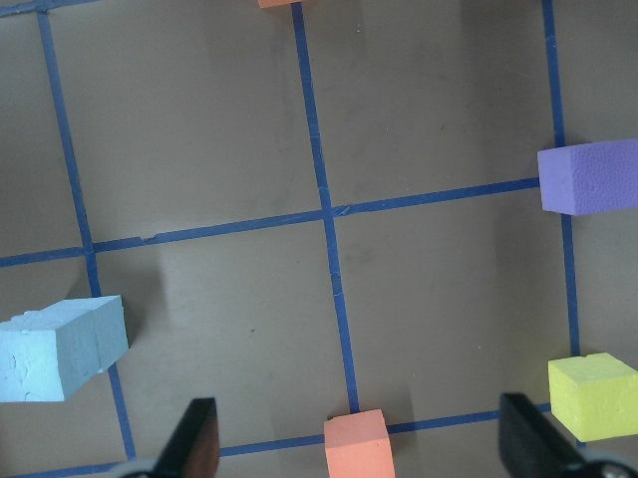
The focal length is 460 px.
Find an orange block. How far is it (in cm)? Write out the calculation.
Location: (357, 442)
Edges: (325, 453), (388, 443)
Apparent size = sqrt((388 - 325)**2 + (453 - 443)**2) = 64 px
True size ~ 6.0 cm
Depth = focal length * true size / apparent size = 460 * 6.0 / 64 = 43.1 cm
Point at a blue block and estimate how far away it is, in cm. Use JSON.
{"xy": [54, 348], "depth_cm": 36.3}
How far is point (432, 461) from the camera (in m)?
0.498
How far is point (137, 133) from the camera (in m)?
0.454
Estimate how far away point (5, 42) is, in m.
0.443
